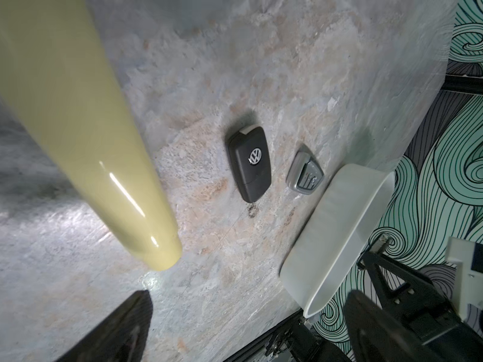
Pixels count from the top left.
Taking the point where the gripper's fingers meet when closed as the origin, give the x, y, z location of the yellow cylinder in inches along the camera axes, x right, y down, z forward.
(-2.3, -3.4, -1.6)
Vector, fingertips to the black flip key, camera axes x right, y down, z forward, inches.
(0.0, -3.1, 2.1)
